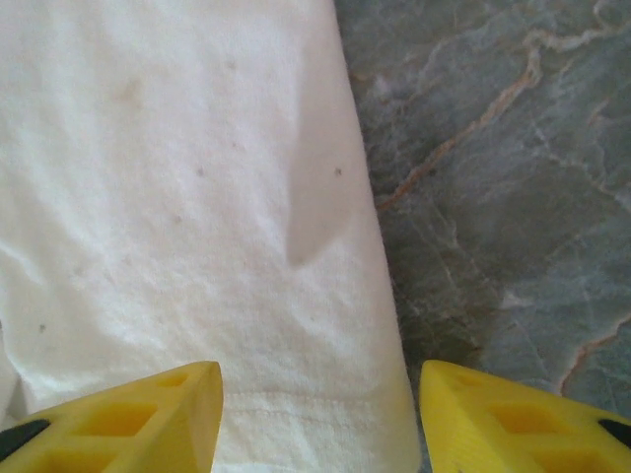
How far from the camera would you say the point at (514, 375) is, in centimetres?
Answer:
10
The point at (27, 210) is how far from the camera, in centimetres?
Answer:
11
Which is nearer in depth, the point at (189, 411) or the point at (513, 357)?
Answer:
point at (189, 411)
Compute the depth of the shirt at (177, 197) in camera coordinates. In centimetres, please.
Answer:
10
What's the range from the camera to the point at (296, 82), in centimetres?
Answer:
9
